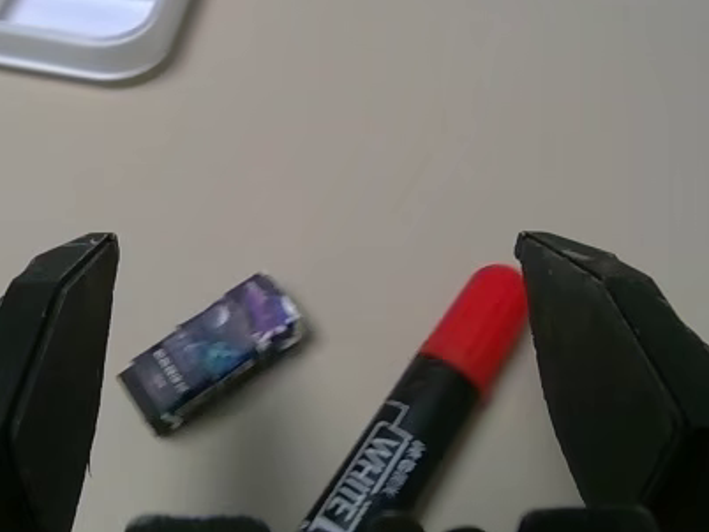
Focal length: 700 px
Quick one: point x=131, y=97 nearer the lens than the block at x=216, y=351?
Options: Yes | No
No

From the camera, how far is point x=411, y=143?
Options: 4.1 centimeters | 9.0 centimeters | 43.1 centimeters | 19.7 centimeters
19.7 centimeters

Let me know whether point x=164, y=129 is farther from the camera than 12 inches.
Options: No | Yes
No

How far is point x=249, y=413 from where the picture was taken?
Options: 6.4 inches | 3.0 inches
6.4 inches

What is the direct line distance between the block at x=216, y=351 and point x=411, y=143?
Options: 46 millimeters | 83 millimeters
83 millimeters

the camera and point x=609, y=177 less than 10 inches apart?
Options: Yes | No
Yes

